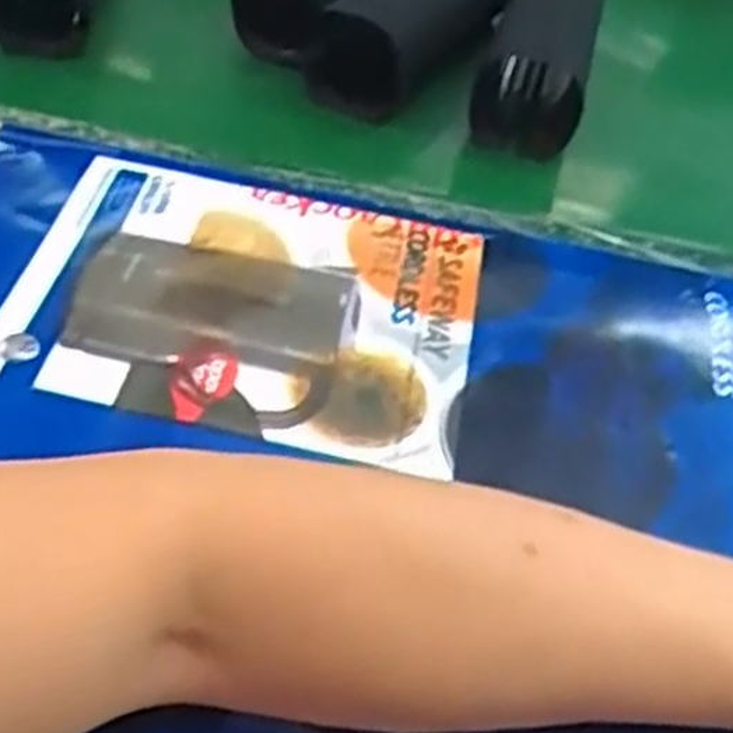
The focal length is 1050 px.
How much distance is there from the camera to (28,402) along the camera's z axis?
1.506 ft

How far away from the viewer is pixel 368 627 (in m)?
0.329

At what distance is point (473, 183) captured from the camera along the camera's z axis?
69.8cm

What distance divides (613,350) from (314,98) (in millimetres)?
295

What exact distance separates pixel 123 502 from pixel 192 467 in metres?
0.024

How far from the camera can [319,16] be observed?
27.36 inches

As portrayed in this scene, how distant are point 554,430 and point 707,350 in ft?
0.353

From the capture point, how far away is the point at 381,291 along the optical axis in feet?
1.770

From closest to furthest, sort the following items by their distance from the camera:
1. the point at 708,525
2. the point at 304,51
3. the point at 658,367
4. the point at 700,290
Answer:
the point at 708,525 < the point at 658,367 < the point at 700,290 < the point at 304,51

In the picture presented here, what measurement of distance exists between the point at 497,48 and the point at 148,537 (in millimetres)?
491

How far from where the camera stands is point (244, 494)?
32.7cm

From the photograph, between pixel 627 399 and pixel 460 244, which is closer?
pixel 627 399

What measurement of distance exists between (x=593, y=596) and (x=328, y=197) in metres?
0.312

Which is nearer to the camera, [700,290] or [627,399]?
[627,399]

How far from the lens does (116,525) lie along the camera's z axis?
315 mm

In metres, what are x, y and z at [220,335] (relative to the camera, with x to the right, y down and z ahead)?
(-0.070, -0.015, 0.500)

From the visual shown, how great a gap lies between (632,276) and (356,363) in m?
0.171

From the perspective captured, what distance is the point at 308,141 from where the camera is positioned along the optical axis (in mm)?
701

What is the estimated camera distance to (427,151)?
0.692m

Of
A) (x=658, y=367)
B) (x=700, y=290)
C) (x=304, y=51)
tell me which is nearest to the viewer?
(x=658, y=367)

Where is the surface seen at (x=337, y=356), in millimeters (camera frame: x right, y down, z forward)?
(-14, -5, 507)

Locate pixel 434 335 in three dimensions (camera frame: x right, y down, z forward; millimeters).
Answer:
(34, -16, 526)
